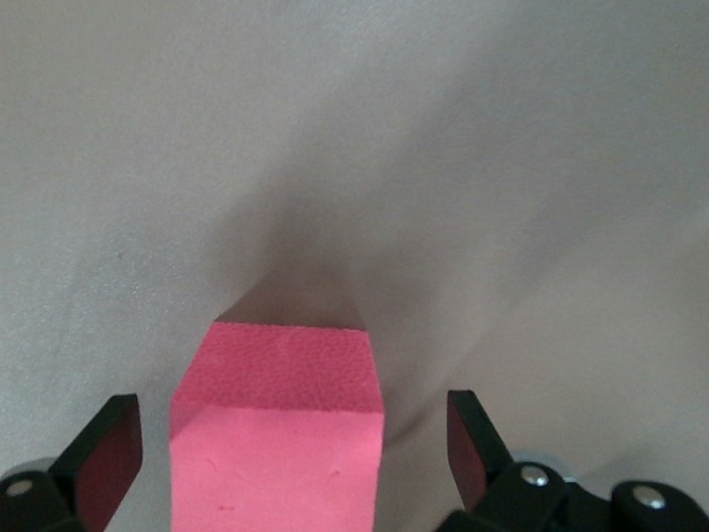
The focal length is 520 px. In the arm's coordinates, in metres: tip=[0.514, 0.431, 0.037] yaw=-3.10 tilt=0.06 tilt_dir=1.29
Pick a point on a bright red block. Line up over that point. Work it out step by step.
Bright red block: pixel (275, 426)
Where the gripper would land: (294, 400)
Offset right in the picture ≈ -0.004 m
Offset up in the picture ≈ 0.005 m (measured parallel to the ground, though from here the point appears below the landing spot)
Picture right, in the arm's axes = (cos(yaw), sin(yaw)) = (cos(-3.10), sin(-3.10)) = (-0.999, -0.042)
Picture up, in the arm's axes = (-sin(yaw), cos(yaw)) = (0.042, -0.999)
Move = offset right * picture right + offset up * picture up = -0.004 * (-0.999, -0.042) + 0.005 * (0.042, -0.999) = (0.004, -0.005) m
Target = tip + move = (0.514, 0.431) + (0.004, -0.005) = (0.518, 0.426) m
Length of the move = sqrt(0.004^2 + (-0.005)^2) = 0.006 m
Lined up already (within 0.02 m)? 0.006 < 0.02, so yes
